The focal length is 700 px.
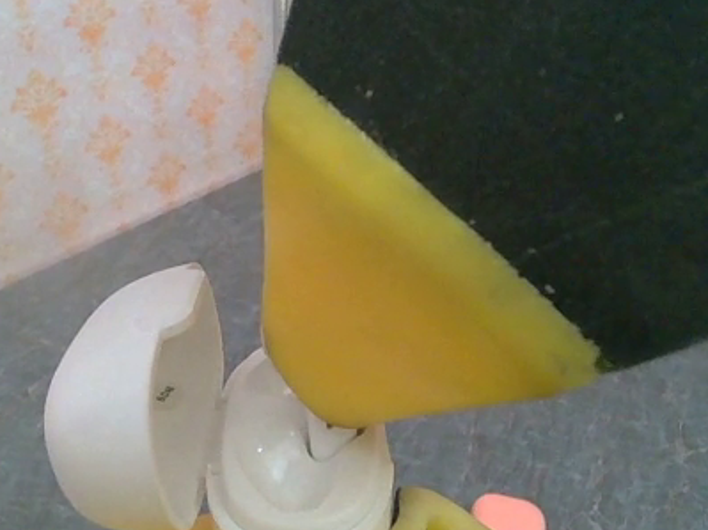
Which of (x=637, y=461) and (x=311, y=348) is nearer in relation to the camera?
(x=311, y=348)

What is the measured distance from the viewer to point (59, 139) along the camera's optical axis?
2.186ft

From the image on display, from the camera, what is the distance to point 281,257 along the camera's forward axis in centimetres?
6.3

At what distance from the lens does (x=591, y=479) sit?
485 millimetres

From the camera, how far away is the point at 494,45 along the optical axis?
4.5 centimetres

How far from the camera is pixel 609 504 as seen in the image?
18.40 inches

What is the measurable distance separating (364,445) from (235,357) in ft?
1.680

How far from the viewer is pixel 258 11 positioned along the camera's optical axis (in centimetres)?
83.8

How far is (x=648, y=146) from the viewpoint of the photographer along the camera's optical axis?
4.4cm

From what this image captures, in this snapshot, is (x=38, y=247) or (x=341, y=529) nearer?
(x=341, y=529)

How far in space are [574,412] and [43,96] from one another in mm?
543

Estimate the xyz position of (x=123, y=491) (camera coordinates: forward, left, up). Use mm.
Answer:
(64, 22, -22)

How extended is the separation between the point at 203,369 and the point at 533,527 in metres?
0.393

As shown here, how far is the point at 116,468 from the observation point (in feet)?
0.210

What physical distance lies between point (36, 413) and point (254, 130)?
50.6 cm

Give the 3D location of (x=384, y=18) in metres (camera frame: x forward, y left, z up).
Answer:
(0.047, -0.002, 0.016)

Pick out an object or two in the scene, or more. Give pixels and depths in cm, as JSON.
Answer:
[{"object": "white earbud", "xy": [327, 440], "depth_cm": 7.5}, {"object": "hinged lid", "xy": [133, 399], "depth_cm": 6.6}, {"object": "open white charging case", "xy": [298, 502], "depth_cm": 7.0}]

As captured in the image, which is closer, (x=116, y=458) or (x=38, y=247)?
(x=116, y=458)
